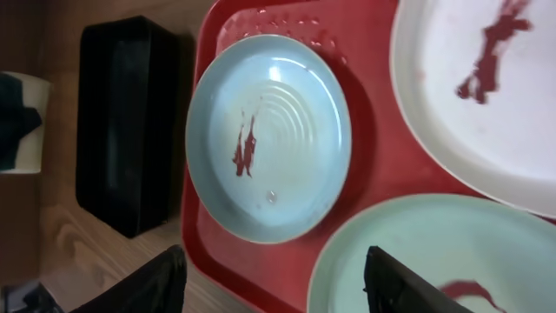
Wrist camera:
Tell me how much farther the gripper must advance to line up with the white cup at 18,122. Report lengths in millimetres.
Around 158 millimetres
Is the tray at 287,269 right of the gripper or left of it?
Right
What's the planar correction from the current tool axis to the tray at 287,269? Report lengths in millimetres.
Right: 10 millimetres / down: 135 millimetres
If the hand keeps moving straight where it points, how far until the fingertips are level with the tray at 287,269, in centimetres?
Around 12.3 centimetres
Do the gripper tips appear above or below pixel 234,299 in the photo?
Above
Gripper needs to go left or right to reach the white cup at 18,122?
Left
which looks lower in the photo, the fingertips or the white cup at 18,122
The fingertips
